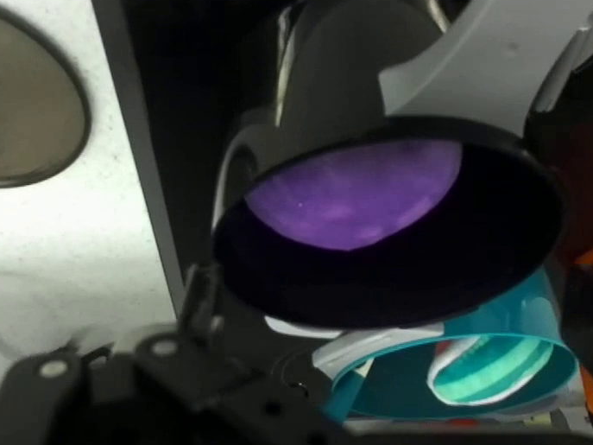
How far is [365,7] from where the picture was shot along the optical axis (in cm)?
20.5

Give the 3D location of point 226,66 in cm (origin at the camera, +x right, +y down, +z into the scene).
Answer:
(-2.7, -6.1, 24.4)

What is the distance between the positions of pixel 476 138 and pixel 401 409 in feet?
0.695

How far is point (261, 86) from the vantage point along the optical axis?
0.204m

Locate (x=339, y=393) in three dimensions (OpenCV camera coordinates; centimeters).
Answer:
(2.0, 8.0, 30.1)

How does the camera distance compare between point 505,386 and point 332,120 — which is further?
point 505,386

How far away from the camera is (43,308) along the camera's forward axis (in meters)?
0.414

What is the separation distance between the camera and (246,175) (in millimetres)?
182

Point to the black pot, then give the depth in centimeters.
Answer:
(343,64), 18.6 centimeters

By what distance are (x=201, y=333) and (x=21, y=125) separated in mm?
183

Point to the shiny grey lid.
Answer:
(11, 107)

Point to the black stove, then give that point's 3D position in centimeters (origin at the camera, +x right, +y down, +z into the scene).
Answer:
[184, 46], at (-4.2, -6.7, 23.5)

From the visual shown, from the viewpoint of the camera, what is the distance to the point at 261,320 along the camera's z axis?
42.9 centimetres

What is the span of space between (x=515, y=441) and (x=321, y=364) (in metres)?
0.191

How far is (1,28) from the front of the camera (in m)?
0.223

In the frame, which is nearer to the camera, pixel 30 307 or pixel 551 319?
pixel 551 319

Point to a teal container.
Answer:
(525, 322)

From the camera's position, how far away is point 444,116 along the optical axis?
0.550 feet

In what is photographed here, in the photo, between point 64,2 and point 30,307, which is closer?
point 64,2

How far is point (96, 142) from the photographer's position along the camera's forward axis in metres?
0.284

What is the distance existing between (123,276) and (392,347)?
187mm
